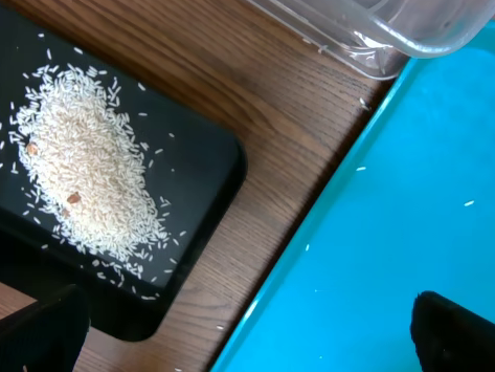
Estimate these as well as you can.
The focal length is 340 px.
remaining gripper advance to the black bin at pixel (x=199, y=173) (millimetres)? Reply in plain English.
That'd be 168 millimetres.
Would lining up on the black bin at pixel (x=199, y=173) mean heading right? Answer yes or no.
No
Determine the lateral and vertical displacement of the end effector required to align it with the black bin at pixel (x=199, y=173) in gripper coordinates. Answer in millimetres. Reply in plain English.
It's 40 millimetres to the left and 36 millimetres down.
